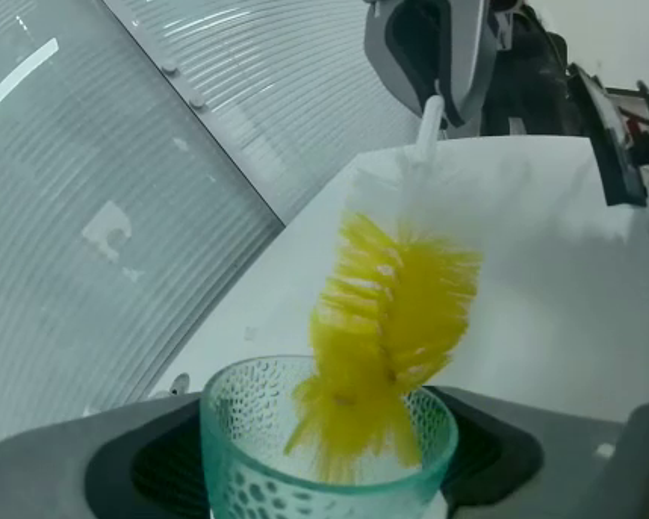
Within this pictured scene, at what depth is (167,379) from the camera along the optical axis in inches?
14.36

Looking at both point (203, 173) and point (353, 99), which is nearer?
point (203, 173)

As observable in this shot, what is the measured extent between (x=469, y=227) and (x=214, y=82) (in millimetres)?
586

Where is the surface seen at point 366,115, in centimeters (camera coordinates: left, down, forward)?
(-14.7, -51.3, 74.1)

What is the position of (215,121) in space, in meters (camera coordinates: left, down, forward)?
(0.234, -0.302, 0.435)

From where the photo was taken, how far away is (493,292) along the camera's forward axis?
0.19 metres

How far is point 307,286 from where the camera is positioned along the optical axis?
33.9cm

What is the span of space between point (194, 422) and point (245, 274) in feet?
1.45

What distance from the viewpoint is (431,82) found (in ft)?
0.36

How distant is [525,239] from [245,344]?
0.40 m

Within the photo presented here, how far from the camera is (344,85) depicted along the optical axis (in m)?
0.66

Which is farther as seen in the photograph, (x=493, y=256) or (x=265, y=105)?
(x=265, y=105)

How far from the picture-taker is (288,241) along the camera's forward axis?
47.9 cm

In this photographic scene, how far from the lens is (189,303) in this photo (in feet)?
1.55

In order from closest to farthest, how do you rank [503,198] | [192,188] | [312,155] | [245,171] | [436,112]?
[436,112], [503,198], [192,188], [245,171], [312,155]

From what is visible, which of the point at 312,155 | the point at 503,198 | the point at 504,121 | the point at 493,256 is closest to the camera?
the point at 493,256

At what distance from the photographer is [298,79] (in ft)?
1.83

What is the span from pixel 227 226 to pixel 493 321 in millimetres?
528

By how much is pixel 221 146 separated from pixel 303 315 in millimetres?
412

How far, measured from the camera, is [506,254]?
0.21 metres

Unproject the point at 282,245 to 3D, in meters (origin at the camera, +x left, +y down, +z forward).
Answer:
(0.089, -0.029, 0.477)

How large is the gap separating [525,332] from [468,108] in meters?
0.18
